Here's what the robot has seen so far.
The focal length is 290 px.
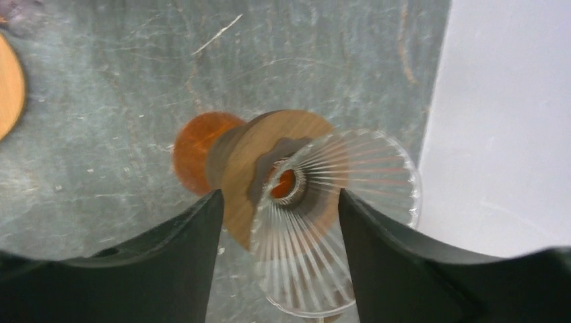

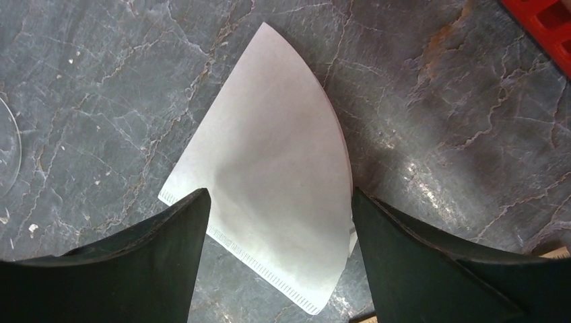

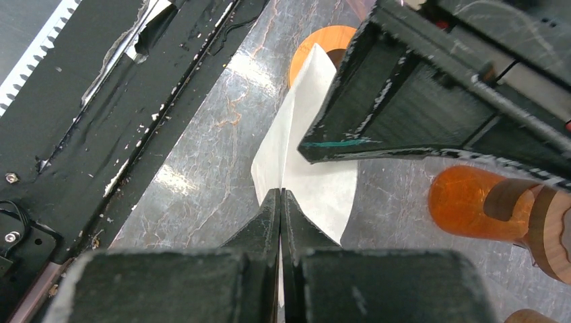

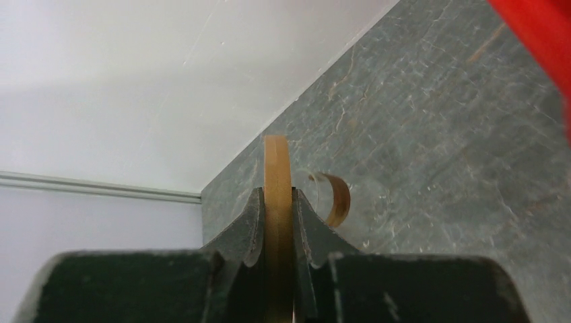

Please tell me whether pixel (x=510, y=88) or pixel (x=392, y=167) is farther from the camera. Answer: pixel (x=392, y=167)
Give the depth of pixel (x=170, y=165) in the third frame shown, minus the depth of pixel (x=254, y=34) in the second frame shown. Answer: 5.8 in
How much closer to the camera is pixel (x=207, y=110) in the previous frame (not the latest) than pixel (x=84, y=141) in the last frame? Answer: 14.1 in
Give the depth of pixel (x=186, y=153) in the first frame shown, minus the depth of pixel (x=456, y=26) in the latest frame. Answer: -3.3 in
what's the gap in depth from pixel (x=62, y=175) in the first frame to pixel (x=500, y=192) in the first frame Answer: 7.1 in
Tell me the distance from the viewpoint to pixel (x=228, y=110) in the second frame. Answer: 6.3 in
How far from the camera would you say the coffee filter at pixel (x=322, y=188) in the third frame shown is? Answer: 6.7 in
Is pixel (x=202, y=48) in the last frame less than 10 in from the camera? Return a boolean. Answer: false
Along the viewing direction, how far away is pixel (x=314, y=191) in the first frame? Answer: 8.1 in
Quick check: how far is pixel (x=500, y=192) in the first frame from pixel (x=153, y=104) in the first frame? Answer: 18.6 in
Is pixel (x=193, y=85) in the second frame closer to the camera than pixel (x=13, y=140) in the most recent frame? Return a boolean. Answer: true
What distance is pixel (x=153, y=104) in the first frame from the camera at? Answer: 10.5 in
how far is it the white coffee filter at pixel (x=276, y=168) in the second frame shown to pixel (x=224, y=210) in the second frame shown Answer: 1.6 in
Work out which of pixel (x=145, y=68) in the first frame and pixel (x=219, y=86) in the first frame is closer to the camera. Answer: pixel (x=145, y=68) in the first frame
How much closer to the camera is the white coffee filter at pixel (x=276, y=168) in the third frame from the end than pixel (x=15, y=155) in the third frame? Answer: 4.4 in
